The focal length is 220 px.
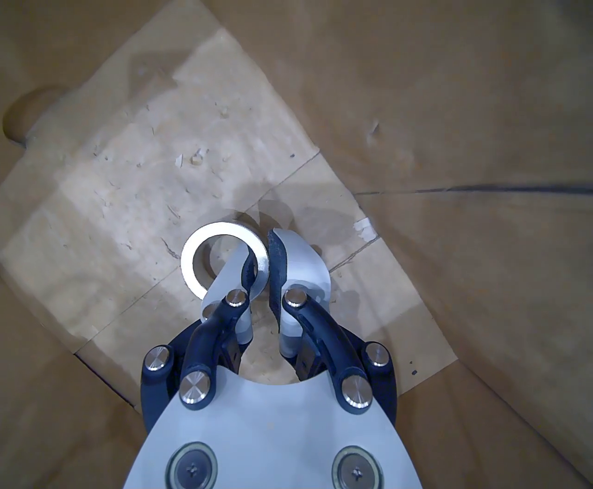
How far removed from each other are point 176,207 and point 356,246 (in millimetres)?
318

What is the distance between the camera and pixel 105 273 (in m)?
0.40

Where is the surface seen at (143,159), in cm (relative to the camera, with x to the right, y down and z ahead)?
(-22.4, -12.9, 36.2)

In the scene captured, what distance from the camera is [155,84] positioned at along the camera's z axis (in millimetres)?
338

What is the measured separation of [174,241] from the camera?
38.9 cm

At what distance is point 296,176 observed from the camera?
372 mm

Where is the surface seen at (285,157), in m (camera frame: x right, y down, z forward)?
(0.006, -0.135, 0.365)

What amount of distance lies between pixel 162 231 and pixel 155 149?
5.34 inches

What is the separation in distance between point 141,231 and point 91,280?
0.14 m

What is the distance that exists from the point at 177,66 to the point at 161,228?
0.851 ft

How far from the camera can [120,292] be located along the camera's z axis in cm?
40.7

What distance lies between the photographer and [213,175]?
1.211 ft

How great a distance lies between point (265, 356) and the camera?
0.44 m

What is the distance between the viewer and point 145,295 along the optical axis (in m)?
0.41
